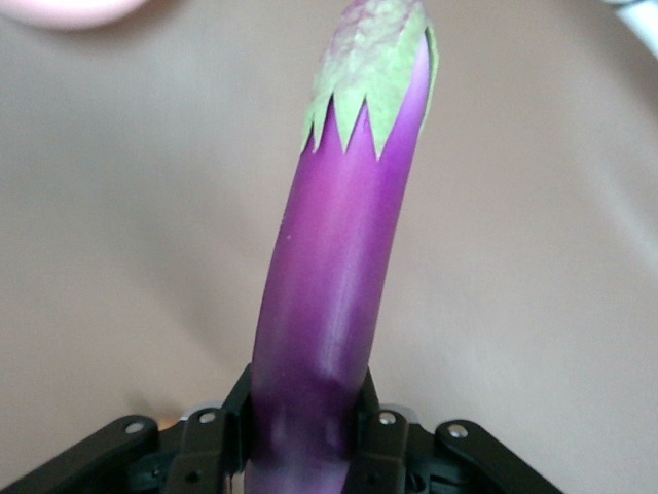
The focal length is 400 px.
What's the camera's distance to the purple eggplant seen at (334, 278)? Somewhere near 0.109 m.
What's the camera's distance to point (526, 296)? Somewhere near 0.361 m.
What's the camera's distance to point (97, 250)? Somewhere near 0.339 m.
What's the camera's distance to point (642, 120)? Somewhere near 0.357 m.
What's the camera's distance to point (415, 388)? Somewhere near 0.360 m.
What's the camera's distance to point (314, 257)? Somewhere near 0.108 m.
